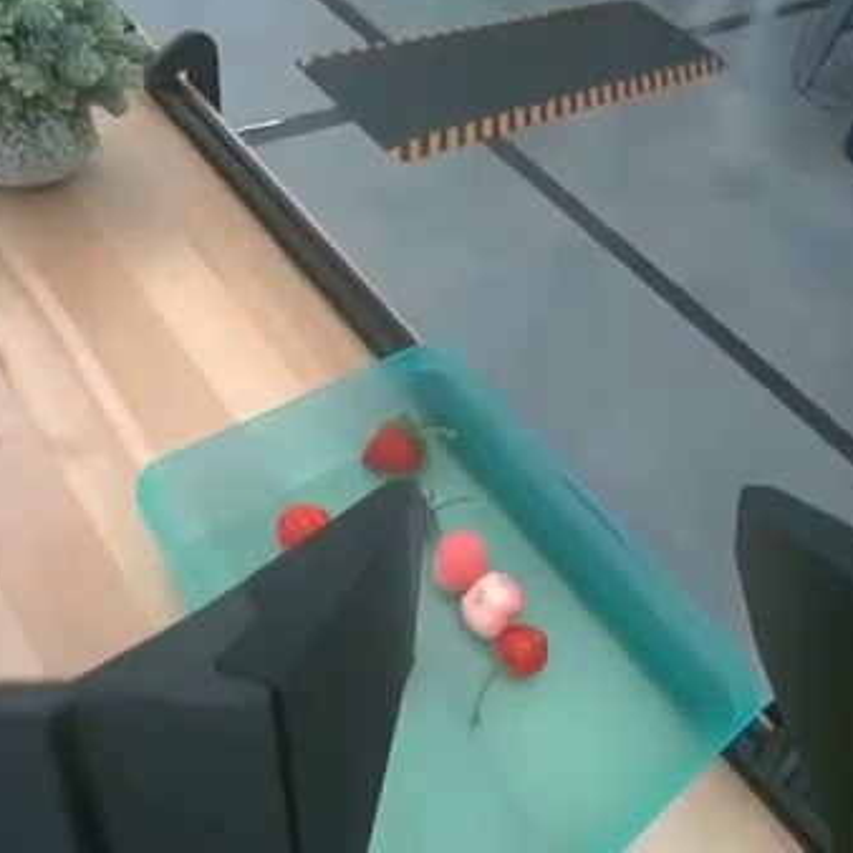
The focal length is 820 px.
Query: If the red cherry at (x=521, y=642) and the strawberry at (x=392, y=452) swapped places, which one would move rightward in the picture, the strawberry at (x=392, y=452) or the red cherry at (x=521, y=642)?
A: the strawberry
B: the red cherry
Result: A: the strawberry
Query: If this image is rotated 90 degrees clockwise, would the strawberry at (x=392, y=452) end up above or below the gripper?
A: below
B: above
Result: B: above
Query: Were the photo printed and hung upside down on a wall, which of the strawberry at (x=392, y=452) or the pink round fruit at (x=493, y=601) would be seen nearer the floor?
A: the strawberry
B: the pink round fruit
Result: A: the strawberry
